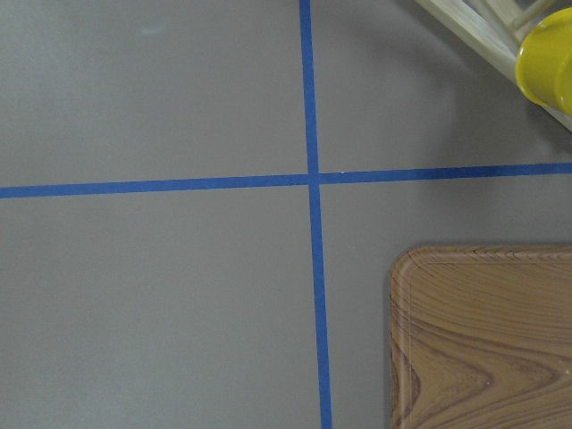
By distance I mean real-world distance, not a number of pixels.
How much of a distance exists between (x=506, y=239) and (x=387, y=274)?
0.111 m

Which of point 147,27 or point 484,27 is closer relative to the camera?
point 484,27

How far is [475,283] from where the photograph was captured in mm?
363

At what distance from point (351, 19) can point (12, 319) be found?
0.431 m

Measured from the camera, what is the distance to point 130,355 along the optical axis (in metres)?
0.390

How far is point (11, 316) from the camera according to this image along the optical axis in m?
0.397

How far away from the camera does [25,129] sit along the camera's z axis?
399 millimetres

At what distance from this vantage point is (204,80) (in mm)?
393

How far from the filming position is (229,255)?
388mm

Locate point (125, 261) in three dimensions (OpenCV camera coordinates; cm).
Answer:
(-15.2, 4.3, 39.3)

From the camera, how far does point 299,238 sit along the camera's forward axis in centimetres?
38.5

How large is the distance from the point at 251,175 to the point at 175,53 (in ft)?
0.453

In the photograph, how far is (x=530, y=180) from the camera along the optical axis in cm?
37.5

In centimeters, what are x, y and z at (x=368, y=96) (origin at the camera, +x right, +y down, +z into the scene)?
(7.7, -11.1, 38.5)

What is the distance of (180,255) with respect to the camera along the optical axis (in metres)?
0.390

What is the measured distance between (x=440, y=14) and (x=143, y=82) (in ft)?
0.923

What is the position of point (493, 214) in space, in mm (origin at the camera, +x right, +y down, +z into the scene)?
(188, -1, 376)

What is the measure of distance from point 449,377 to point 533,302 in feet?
0.321

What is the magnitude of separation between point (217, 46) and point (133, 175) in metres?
0.146

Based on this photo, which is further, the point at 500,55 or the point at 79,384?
the point at 79,384
